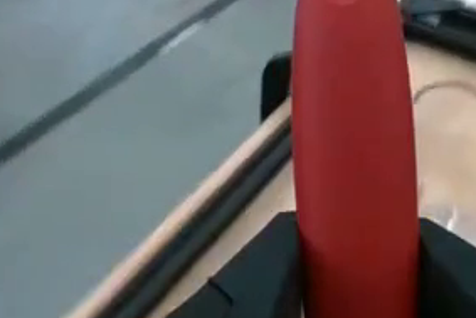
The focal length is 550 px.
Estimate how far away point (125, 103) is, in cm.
188.2
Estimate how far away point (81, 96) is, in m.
1.90
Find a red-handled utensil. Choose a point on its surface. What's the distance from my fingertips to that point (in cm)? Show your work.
Where the fingertips would meet: pixel (354, 238), depth ≈ 11.0 cm
Red-handled utensil: pixel (354, 135), depth ≈ 8.8 cm
Forward = object depth - fingertip depth = 8.8 - 11.0 = -2.2 cm
Right of the fingertips ≈ -0.2 cm
Down from the fingertips ≈ -2.0 cm
Total distance = √(forward² + right² + down²) = √((-2.2)² + (-0.2)² + (-2.0)²) = 3.0 cm
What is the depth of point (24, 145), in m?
1.73
